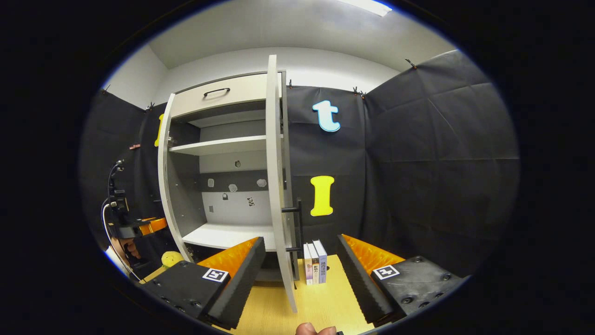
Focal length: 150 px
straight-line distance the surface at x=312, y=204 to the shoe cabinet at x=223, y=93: 0.820 m.
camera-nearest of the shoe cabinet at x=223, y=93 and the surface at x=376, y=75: The shoe cabinet at x=223, y=93.
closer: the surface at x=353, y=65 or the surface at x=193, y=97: The surface at x=193, y=97.
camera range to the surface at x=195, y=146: 0.408 m.
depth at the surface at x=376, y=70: 1.083 m.
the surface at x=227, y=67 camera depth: 0.894 m.
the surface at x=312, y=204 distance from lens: 0.913 m.
